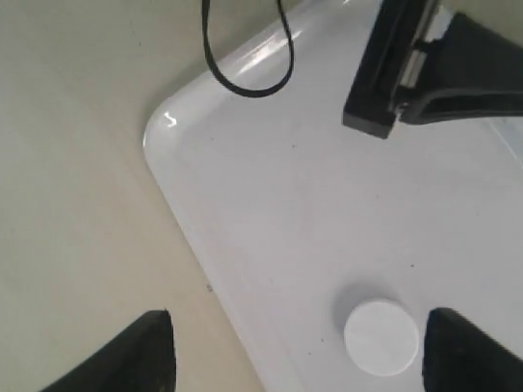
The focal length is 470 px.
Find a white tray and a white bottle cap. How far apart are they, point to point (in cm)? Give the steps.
White tray: at (278, 193), depth ≈ 30.1 cm
White bottle cap: at (382, 337), depth ≈ 27.0 cm
Difference in the image plane ≈ 10.3 cm
Depth difference = 30.1 − 27.0 = 3.1 cm
Total distance = √(difference in the image plane² + depth difference²) = √(10.3² + 3.1²) = 10.8 cm
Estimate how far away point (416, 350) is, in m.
0.266
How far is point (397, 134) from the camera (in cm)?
28.8
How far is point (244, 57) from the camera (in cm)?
31.9
